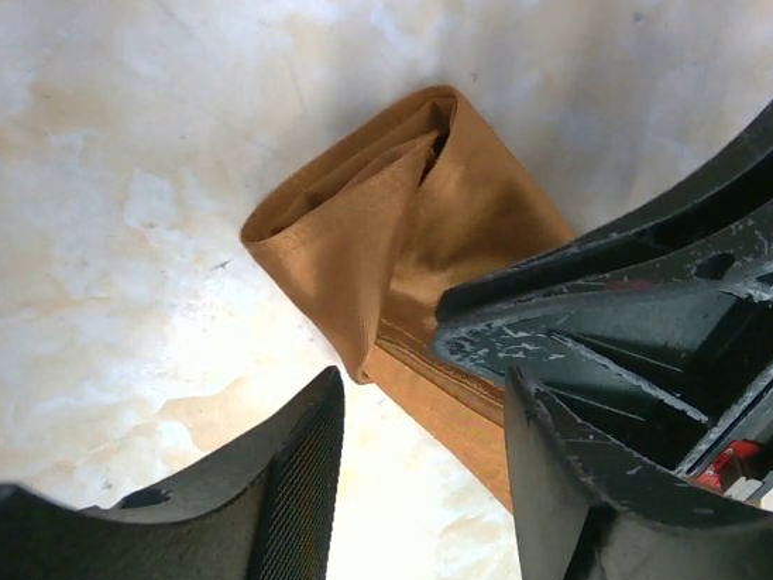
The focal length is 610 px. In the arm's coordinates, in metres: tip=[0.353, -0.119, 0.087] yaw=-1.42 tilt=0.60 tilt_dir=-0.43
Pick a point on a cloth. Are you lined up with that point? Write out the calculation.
Cloth: pixel (412, 209)
Going straight down, the gripper lands at: (373, 317)
Offset right in the picture ≈ 0.015 m
Offset up in the picture ≈ 0.031 m
Picture right, in the arm's axes = (cos(yaw), sin(yaw)) = (cos(-1.42), sin(-1.42)) = (0.150, -0.989)
Picture up, in the arm's axes = (-sin(yaw), cos(yaw)) = (0.989, 0.150)
Move = offset right × picture right + offset up × picture up = 0.015 × (0.150, -0.989) + 0.031 × (0.989, 0.150) = (0.033, -0.010) m
Goal = tip + move = (0.353, -0.119) + (0.033, -0.010) = (0.386, -0.129) m
Distance to move = √(0.033² + (-0.010)²) = 0.034 m
Lined up (within 0.02 m)? 0.034 ≥ 0.02, so no
